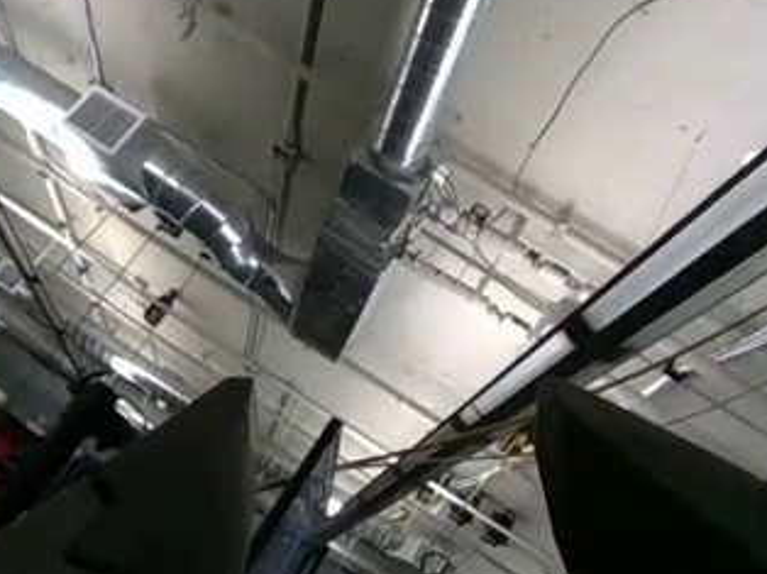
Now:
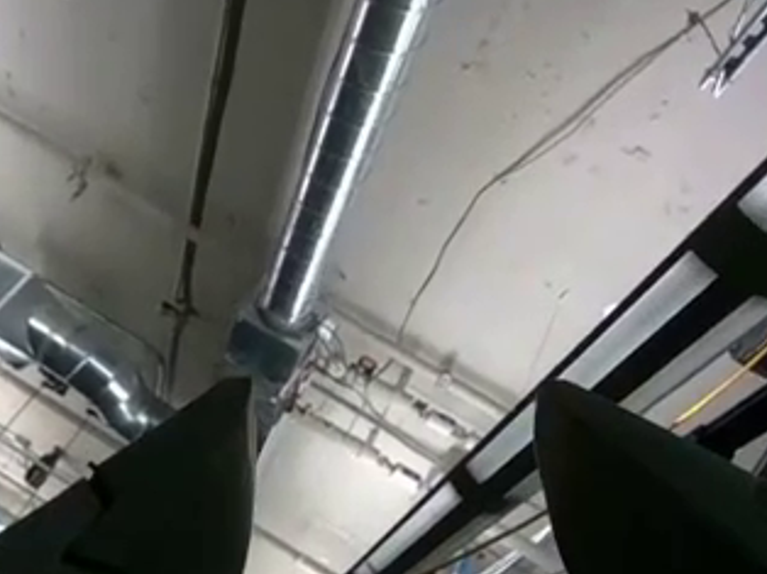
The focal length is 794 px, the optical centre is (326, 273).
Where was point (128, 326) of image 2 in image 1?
[239, 170]
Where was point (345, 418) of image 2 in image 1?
[455, 266]
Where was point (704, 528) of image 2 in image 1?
on the gripper
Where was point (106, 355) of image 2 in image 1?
[218, 199]
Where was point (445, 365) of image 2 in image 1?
[562, 214]
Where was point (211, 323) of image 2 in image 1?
[322, 167]
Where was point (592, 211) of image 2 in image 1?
[743, 44]
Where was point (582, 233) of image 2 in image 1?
[728, 70]
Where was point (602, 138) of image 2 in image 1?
out of view
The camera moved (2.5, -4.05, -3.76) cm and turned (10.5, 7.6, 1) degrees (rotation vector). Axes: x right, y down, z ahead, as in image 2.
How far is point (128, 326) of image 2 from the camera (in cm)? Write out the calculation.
In image 1: (239, 170)
Lens distortion: small
Corrected for the turn = (239, 170) rotated by (-10.5, -7.6, -1) degrees = (130, 318)
Parallax in y = 318 - 326 = -8 px, too small to triangulate
Depth by eye ≈ 384.0 cm
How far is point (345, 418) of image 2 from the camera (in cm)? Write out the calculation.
In image 1: (455, 266)
Lens distortion: small
Corrected for the turn = (455, 266) rotated by (-10.5, -7.6, -1) degrees = (351, 411)
Parallax in y = 411 - 418 = -7 px, too small to triangulate
Depth by eye ≈ 360.9 cm
